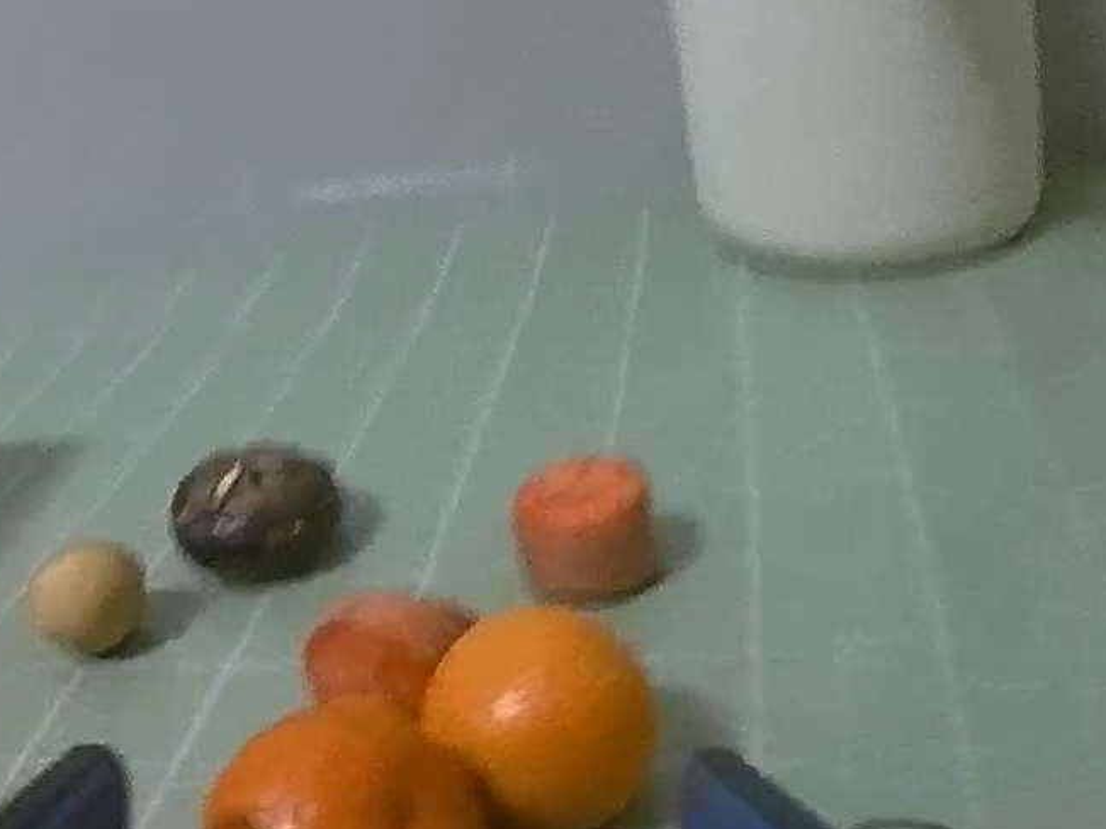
If the photo were rotated 180 degrees, would the dark fruit at (257, 510) be to the left or right of the small tan fruit at (85, 592)?
A. left B. right
A. left
Would it be wrong to deny that the dark fruit at (257, 510) is to the left of the small tan fruit at (85, 592), from the camera's perspective?
A. yes B. no
B. no
Trimming the image upward from its lower edge, which of the reddish fruit at (376, 644) or the dark fruit at (257, 510) is the first to be trimmed off?
A. the dark fruit B. the reddish fruit
B. the reddish fruit
